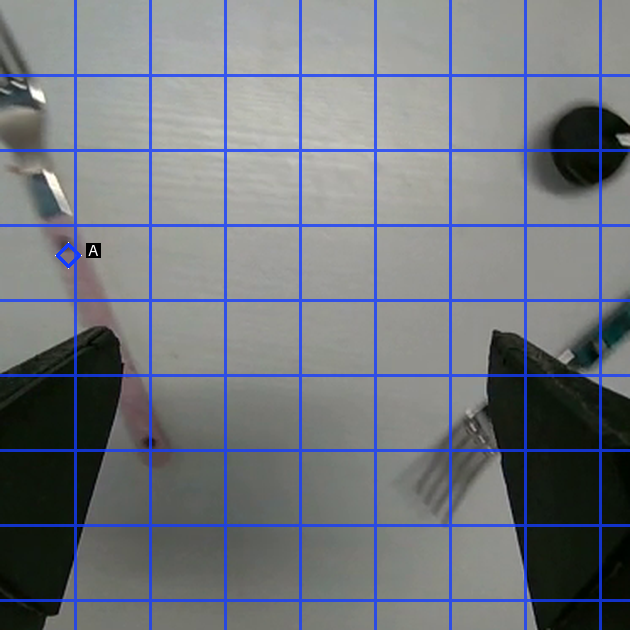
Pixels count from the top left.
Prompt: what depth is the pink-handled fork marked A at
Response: The camera is 279 mm from the pink-handled fork marked A.

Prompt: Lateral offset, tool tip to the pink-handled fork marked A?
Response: My estimate is 104 mm left.

